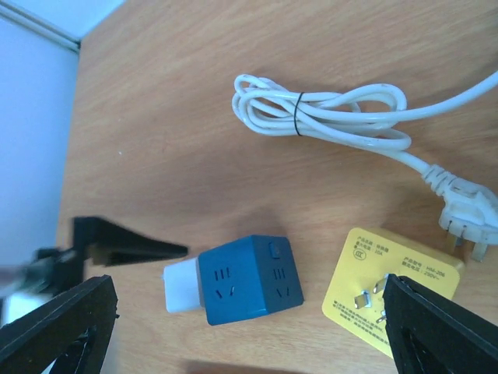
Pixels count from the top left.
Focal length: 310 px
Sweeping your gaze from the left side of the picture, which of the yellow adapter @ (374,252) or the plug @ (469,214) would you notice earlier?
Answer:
The yellow adapter
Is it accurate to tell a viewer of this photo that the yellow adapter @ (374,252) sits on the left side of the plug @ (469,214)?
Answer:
Yes
